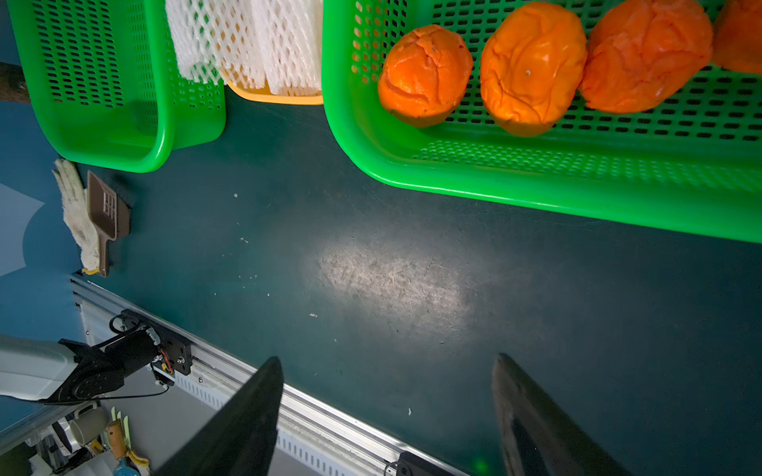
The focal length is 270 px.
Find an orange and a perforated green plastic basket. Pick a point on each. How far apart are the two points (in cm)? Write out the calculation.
Orange: pixel (430, 62), depth ~ 18.6 cm
Perforated green plastic basket: pixel (665, 167), depth ~ 17.5 cm
Offset in the image plane ~ 16.8 cm
Depth offset = 18.6 - 17.5 = 1.1 cm
Total distance = sqrt(offset in the image plane**2 + depth offset**2) = sqrt(16.8**2 + 1.1**2) = 16.8 cm
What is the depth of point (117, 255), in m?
0.542
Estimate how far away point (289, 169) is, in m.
0.335
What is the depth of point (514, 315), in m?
0.264
